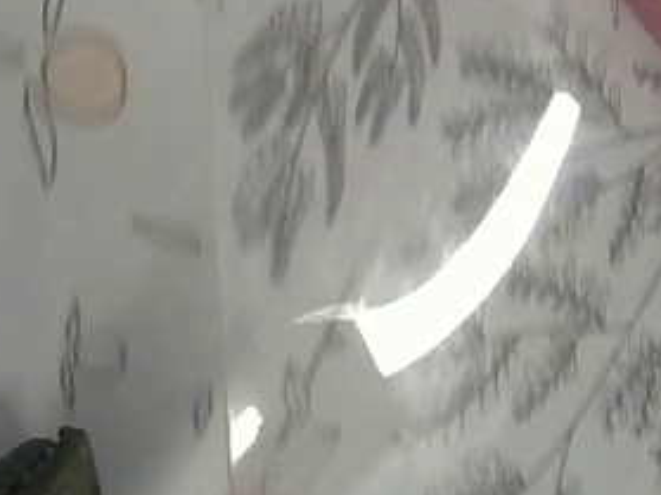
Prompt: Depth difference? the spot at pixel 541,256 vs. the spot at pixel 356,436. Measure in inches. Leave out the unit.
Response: 0.9

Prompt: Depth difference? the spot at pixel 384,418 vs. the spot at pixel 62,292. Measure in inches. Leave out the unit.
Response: 1.0

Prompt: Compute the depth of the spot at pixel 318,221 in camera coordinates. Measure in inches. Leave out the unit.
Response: 4.9

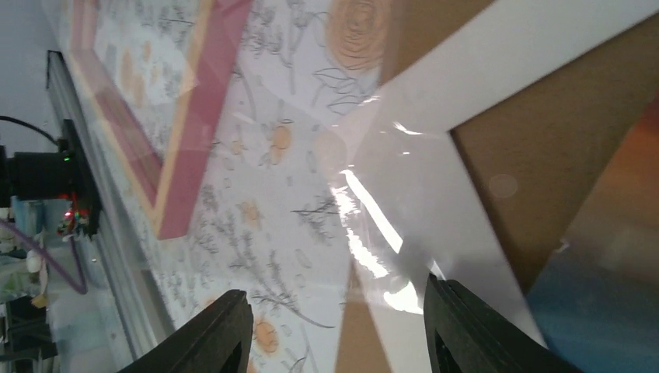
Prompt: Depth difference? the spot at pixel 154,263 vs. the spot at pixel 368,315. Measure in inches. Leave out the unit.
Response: 6.6

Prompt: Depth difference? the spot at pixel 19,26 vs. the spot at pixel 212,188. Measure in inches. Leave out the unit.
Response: 13.7

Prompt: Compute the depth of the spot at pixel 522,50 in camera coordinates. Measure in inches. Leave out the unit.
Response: 3.4

